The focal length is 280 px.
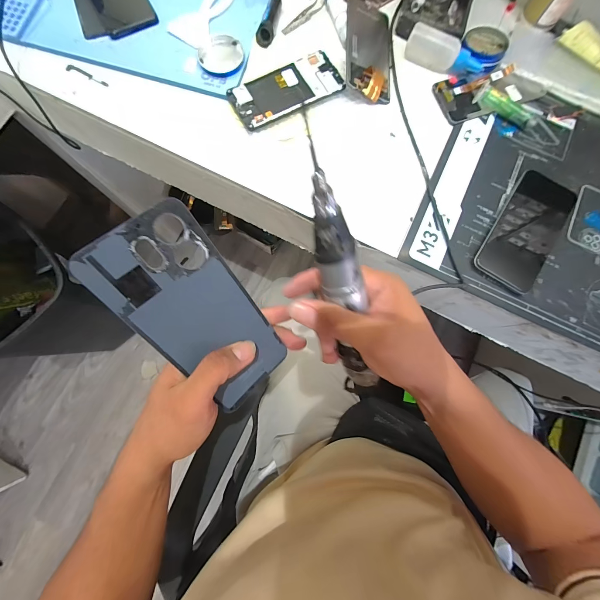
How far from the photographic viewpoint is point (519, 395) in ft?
1.798

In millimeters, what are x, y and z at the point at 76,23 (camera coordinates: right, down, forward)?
(-312, -386, 387)

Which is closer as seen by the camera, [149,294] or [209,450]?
[149,294]

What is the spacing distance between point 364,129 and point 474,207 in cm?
18.2

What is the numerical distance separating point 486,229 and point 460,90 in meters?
0.207

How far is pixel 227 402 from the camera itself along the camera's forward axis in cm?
23.1

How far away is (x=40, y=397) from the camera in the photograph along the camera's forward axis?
1028 mm

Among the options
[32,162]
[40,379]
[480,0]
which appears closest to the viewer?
[480,0]

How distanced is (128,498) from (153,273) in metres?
0.178

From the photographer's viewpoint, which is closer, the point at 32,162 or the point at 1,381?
the point at 32,162

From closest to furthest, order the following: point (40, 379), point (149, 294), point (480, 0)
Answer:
point (149, 294)
point (480, 0)
point (40, 379)

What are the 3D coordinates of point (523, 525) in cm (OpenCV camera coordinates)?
(20.5, 20.6, 25.4)

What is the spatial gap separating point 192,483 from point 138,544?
173 mm

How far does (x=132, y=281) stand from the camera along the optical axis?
0.171m

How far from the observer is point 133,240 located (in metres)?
0.167

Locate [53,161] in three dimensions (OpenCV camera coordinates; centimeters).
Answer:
(-67.8, -38.2, 76.3)

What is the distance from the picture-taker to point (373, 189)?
0.380 metres

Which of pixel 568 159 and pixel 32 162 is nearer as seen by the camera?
pixel 568 159

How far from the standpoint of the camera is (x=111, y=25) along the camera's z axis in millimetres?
389

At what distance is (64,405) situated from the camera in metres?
1.021

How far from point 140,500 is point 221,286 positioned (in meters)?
0.184

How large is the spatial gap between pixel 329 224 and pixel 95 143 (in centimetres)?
49.9

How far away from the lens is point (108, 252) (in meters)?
0.161
